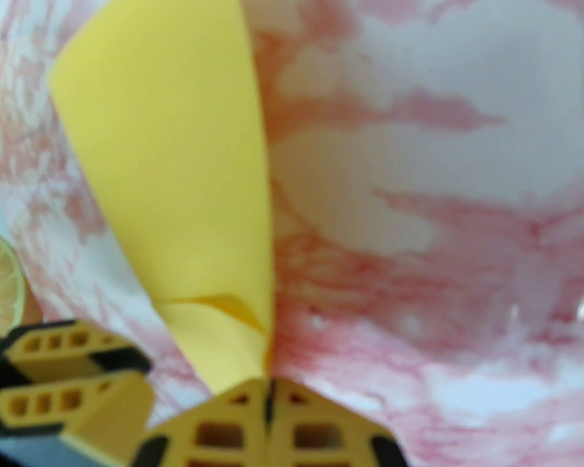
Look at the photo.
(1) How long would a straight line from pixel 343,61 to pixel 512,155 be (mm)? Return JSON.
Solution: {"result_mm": 41}
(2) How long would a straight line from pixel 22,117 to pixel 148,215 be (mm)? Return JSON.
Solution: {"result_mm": 195}
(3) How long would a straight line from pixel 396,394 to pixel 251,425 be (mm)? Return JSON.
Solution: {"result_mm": 58}
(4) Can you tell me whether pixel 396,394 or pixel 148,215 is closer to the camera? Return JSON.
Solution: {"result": "pixel 396,394"}
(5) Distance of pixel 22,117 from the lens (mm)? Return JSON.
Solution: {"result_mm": 216}
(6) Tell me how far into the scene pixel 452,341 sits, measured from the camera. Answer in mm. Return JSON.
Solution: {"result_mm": 87}
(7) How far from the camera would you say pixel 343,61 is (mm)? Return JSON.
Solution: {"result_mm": 75}
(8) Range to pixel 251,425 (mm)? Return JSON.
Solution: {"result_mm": 68}
